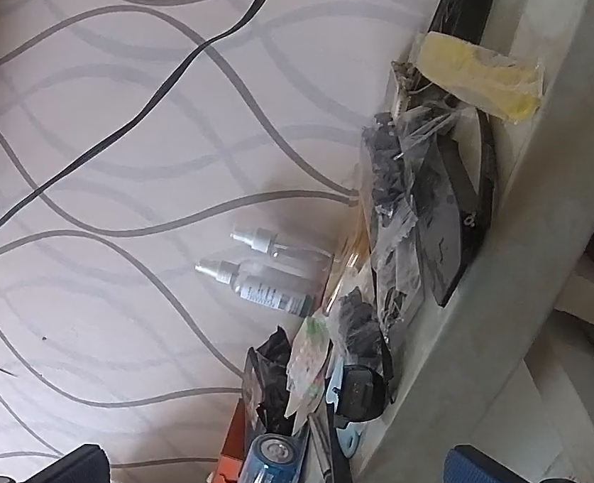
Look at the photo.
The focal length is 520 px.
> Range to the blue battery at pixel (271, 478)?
approximately 30.6 cm
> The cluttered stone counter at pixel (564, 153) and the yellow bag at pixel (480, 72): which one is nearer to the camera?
the cluttered stone counter
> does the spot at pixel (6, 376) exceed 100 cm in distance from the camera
no
